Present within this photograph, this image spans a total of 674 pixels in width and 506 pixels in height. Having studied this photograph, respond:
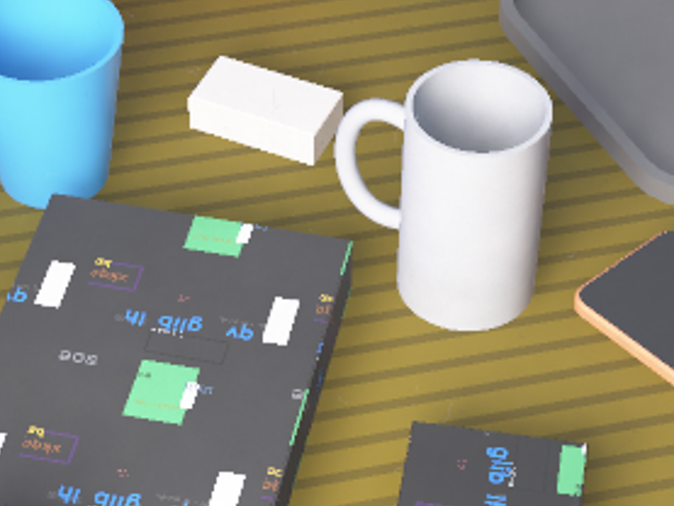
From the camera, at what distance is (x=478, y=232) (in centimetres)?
107.6

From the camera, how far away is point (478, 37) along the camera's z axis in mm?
1273

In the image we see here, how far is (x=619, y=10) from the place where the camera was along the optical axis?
1.286 meters

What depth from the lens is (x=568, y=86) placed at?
1.227 m

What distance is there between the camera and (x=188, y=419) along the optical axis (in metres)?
1.036

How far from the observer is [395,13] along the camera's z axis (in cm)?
128.7
